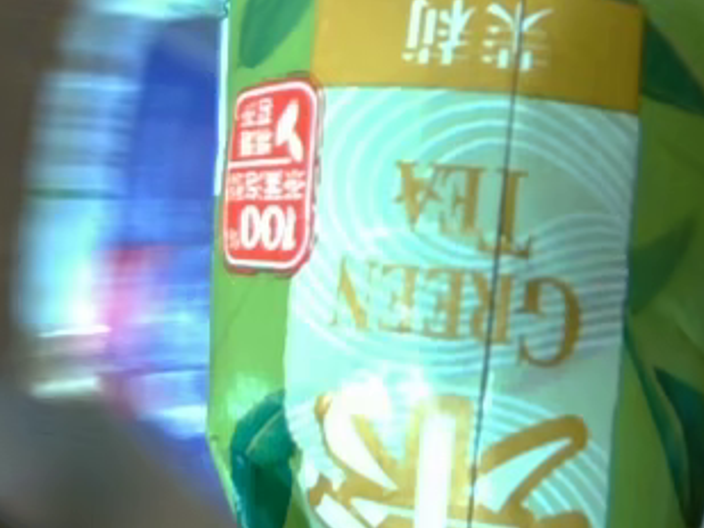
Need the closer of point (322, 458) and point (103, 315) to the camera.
It's point (322, 458).
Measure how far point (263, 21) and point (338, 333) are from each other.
roughly 3 centimeters
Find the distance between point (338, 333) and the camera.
Looks like 6 centimeters.
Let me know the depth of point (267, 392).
Depth: 7 centimeters.
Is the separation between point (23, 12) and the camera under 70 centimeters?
yep
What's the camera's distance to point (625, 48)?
6 centimeters from the camera.
